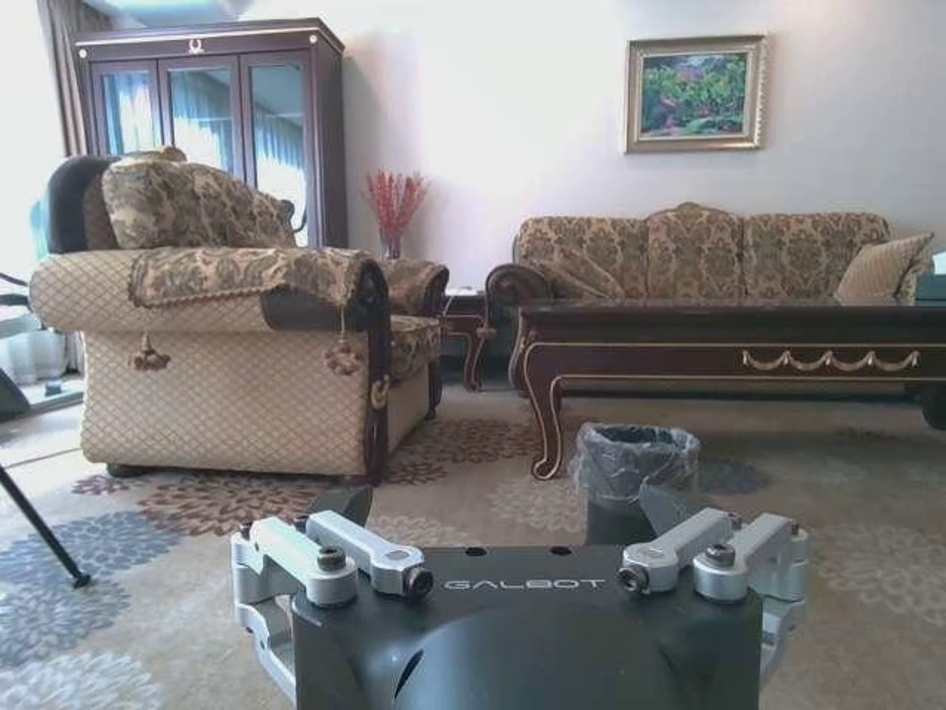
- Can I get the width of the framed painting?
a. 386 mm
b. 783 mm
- b
